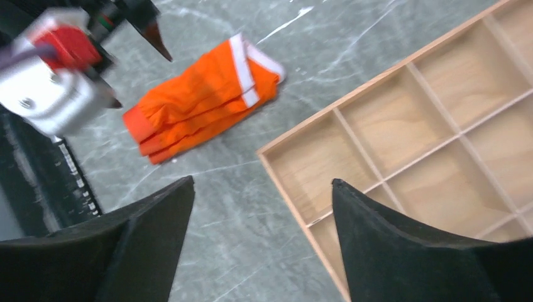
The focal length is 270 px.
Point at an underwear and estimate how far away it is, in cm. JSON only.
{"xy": [193, 107], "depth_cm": 38.6}
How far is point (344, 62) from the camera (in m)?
0.398
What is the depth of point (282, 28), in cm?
41.2
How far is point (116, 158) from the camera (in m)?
0.416
